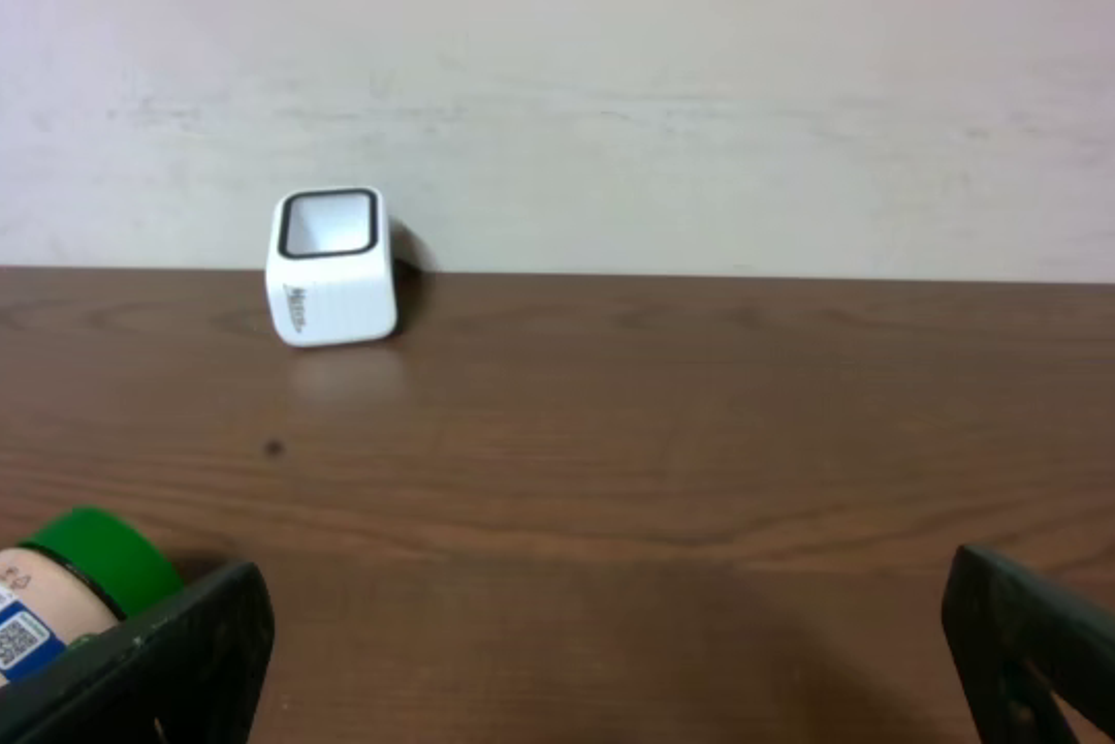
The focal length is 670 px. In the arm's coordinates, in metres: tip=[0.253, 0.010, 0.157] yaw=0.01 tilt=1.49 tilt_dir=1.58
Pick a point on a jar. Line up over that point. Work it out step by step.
Jar: at (42, 590)
Going straight down, the gripper lands: below the image
Error right in the image ≈ -0.188 m
Error up in the image ≈ 0.091 m
Image right, in the arm's axes = (cos(yaw), sin(yaw)) = (cos(0.01), sin(0.01)) = (1.000, 0.010)
Image up, in the arm's axes = (-sin(yaw), cos(yaw)) = (-0.010, 1.000)
Move = error right × image right + error up × image up = -0.188 × (1.000, 0.010) + 0.091 × (-0.010, 1.000) = (-0.189, 0.089) m
Target = tip + move = (0.253, 0.010) + (-0.189, 0.089) = (0.064, 0.099) m
Length of the move = √((-0.189)² + 0.089²) = 0.209 m
Lined up to begin with (within 0.02 m)? 0.209 ≥ 0.02, so no
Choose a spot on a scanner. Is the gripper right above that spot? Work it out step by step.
Scanner: at (331, 263)
Going straight down, the gripper lands: below the image
Error right in the image ≈ -0.189 m
Error up in the image ≈ 0.380 m
Image right, in the arm's axes = (cos(yaw), sin(yaw)) = (cos(0.01), sin(0.01)) = (1.000, 0.010)
Image up, in the arm's axes = (-sin(yaw), cos(yaw)) = (-0.010, 1.000)
Move = error right × image right + error up × image up = -0.189 × (1.000, 0.010) + 0.380 × (-0.010, 1.000) = (-0.193, 0.378) m
Target = tip + move = (0.253, 0.010) + (-0.193, 0.378) = (0.060, 0.388) m
Length of the move = √((-0.193)² + 0.378²) = 0.424 m
Lined up (within 0.02 m)? 0.424 ≥ 0.02, so no
